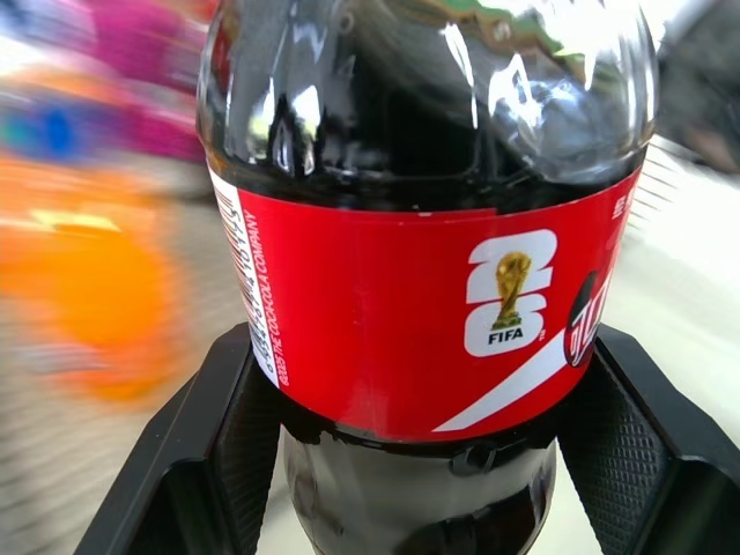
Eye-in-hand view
- depth reading for the point at x=503, y=480: 6.9 cm
- lens-to-label at x=428, y=305 distance: 5.2 cm
- camera depth of the point at x=626, y=157: 5.5 cm
- the point at x=269, y=390 depth (from camera): 7.7 cm
- camera-to-point at x=458, y=454 distance: 6.3 cm
